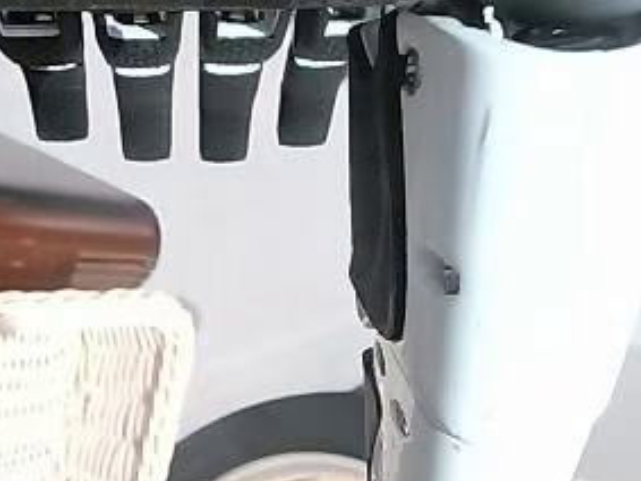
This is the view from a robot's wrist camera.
Operator: For this image, determine the depth of the point at column 173, row 311.
A: 95 mm
B: 341 mm
C: 180 mm
Robot: B
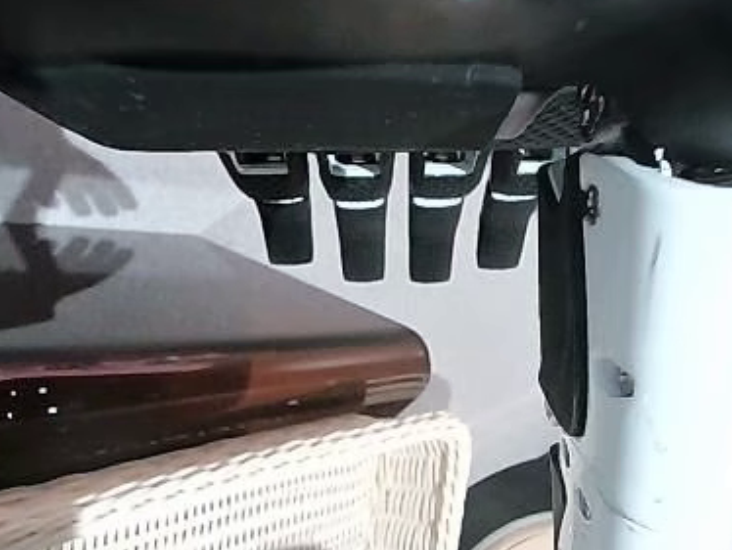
Operator: For this image, determine the depth of the point at column 79, row 224.
A: 4752 mm
B: 2378 mm
C: 1190 mm
D: 596 mm
Robot: D
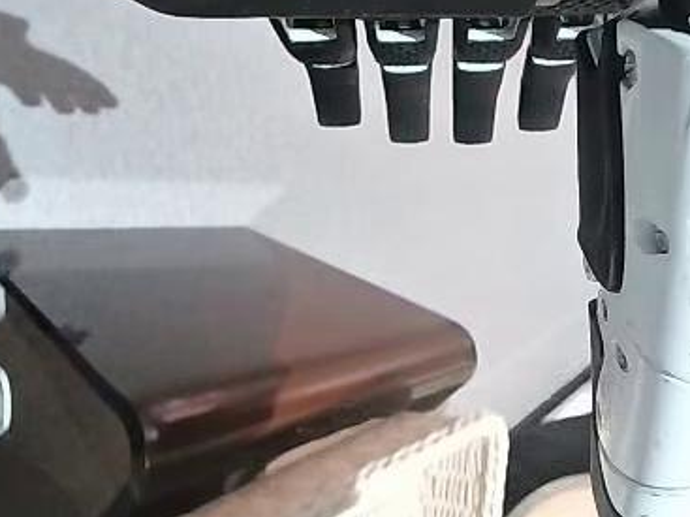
Operator: For this image, determine the depth of the point at column 247, row 194.
A: 348 mm
B: 705 mm
C: 172 mm
Robot: B
